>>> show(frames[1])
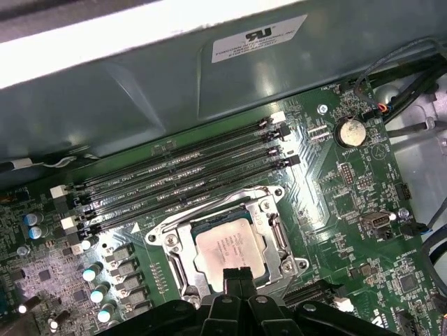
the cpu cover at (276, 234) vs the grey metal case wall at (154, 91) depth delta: 8.8 centimetres
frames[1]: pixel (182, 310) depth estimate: 9.9 centimetres
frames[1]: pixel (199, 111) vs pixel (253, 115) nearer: pixel (199, 111)
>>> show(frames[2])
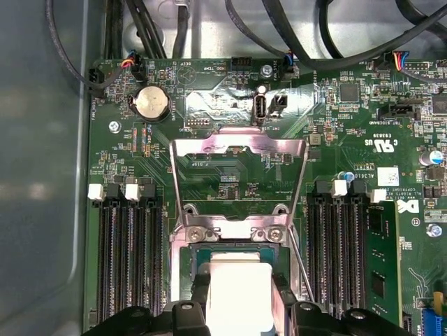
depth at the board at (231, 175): 16.9 centimetres
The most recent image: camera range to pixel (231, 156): 17.0 centimetres
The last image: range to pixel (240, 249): 15.8 centimetres
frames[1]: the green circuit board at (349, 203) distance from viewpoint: 20.6 centimetres
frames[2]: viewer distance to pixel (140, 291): 16.3 centimetres
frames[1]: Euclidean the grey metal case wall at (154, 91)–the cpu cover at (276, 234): 13.2 centimetres
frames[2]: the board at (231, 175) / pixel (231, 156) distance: 1.2 centimetres
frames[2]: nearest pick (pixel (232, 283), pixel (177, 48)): pixel (232, 283)
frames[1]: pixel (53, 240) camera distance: 18.4 centimetres
